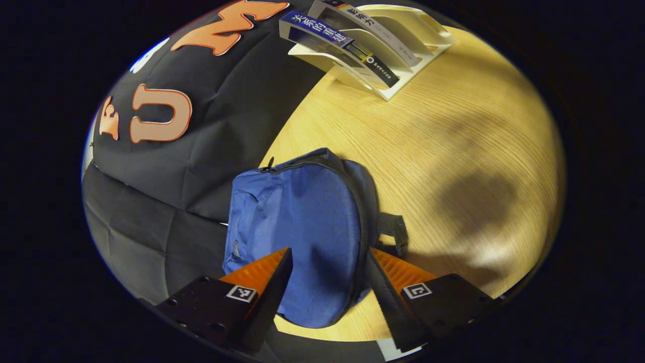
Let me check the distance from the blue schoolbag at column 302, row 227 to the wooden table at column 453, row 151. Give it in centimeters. My estimate is 21.4 centimeters.
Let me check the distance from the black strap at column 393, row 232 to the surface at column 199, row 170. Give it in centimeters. My estimate is 78.5 centimeters.
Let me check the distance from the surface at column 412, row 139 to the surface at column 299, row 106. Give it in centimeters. My estimate is 54.6 centimeters.
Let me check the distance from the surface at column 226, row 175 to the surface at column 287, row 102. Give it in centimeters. My estimate is 48.9 centimeters.
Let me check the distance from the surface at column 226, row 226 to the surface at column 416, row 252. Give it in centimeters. My estimate is 80.2 centimeters.
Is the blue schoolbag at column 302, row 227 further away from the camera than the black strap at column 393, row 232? yes
